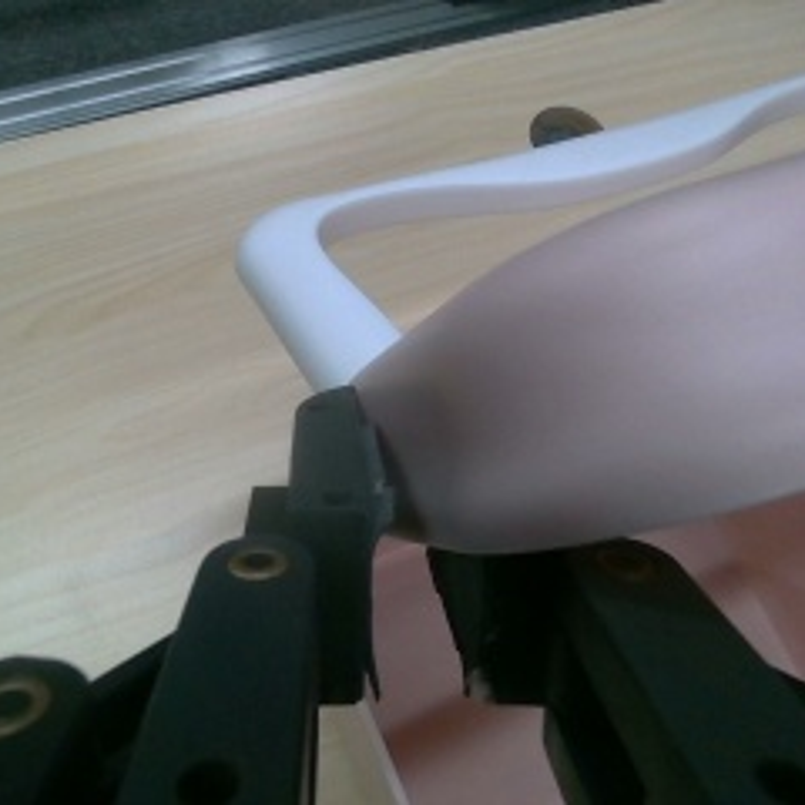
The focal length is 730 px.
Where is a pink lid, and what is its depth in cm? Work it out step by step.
Location: (706, 367)
Opposite edges: (682, 192), (773, 497)
Span in pixels = √((773 - 682)² + (497 - 192)²) = 318 px
Physical span ≈ 2.8 cm
Depth = focal length × physical span / span in pixels = 730 × 2.8 / 318 = 6.4 cm
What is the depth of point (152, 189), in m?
0.380
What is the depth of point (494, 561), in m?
0.082
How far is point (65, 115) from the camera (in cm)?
115.9
